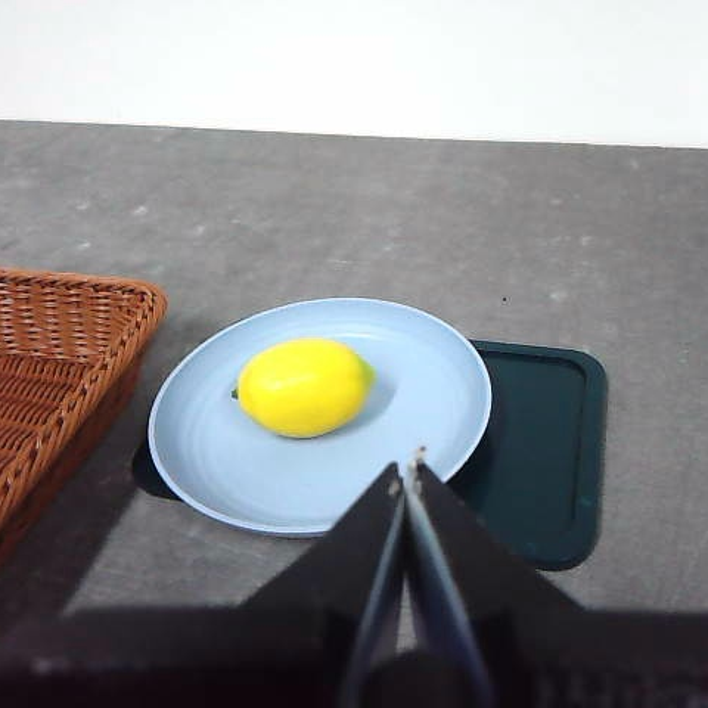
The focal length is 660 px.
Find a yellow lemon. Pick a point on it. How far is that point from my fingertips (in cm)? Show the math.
Where the fingertips would meet: pixel (411, 511), depth ≈ 12.3 cm
Yellow lemon: pixel (303, 387), depth ≈ 36.3 cm
Ahead = object depth - fingertip depth = 36.3 - 12.3 = 24.0 cm
Right of the fingertips ≈ -5.7 cm
Down from the fingertips ≈ -1.0 cm
Straight-line distance = √(ahead² + right² + down²) = √(24.0² + (-5.7)² + (-1.0)²) = 24.7 cm
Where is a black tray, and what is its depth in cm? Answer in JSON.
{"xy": [542, 444], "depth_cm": 38.9}
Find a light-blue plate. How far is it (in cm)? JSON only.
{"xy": [431, 387], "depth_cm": 41.9}
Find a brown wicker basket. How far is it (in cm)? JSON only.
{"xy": [11, 370], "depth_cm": 46.2}
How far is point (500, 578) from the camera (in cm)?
8.6
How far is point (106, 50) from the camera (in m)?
0.788
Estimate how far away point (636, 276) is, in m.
0.522
